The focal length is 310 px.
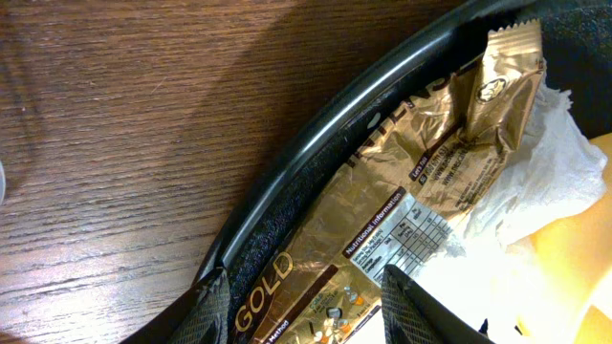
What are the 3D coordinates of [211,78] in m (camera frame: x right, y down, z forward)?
(-0.030, -0.030, 0.097)

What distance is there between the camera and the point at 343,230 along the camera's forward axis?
0.303ft

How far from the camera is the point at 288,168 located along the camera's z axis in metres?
0.09

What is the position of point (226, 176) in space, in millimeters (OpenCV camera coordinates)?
(-28, 1, 109)

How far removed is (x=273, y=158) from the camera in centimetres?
11.0

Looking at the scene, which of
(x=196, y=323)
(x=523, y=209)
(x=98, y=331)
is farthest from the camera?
(x=98, y=331)

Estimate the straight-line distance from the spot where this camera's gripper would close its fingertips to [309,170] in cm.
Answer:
3.5

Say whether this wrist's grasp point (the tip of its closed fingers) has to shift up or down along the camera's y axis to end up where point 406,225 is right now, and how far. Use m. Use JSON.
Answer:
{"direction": "up", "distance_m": 0.018}

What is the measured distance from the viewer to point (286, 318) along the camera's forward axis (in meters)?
0.09

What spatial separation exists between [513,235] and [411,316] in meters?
0.05

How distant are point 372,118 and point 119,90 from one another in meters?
0.08

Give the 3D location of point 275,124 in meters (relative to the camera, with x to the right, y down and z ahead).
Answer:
(-0.011, -0.016, 0.106)

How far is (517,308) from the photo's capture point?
0.10 metres

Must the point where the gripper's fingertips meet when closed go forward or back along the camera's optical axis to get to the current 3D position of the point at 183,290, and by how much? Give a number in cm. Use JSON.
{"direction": "forward", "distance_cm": 2.6}

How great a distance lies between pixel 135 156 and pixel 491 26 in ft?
0.39

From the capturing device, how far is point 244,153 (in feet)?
0.35

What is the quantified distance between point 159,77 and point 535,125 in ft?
0.38

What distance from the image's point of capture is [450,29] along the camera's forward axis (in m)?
0.09

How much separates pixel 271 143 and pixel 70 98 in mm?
62

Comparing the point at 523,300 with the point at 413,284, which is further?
the point at 523,300

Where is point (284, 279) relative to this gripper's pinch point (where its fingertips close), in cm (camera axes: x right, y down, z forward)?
(-0.6, -0.1, 0.0)

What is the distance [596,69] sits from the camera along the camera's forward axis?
0.384 feet

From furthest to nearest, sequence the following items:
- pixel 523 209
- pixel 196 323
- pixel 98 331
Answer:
pixel 98 331 → pixel 523 209 → pixel 196 323

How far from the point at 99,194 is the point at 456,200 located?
0.372 ft

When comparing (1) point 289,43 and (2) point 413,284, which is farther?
(1) point 289,43

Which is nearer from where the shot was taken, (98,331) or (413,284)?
(413,284)

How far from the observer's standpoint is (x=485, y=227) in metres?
0.09
